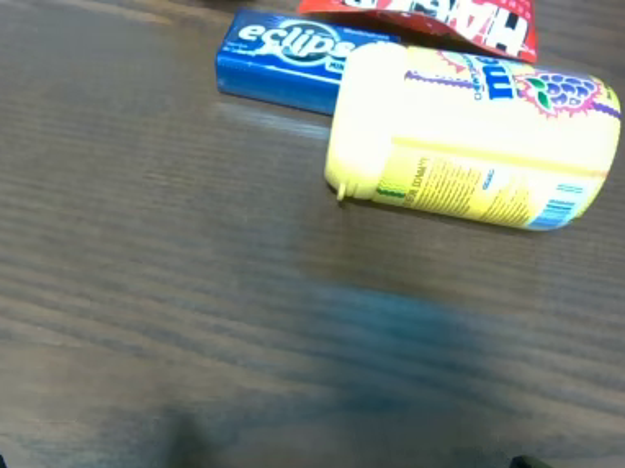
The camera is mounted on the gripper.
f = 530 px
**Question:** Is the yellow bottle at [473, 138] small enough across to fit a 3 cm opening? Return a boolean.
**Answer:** False

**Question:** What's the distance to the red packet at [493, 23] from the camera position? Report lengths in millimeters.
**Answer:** The depth is 246 mm.

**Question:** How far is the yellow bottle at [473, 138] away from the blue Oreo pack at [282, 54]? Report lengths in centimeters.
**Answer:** Roughly 9.8 cm in a straight line.

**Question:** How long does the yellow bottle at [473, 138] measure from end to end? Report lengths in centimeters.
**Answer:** It's 9.2 cm long.

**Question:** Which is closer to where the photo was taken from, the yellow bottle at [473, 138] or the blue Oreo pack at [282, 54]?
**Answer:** Closer: the yellow bottle

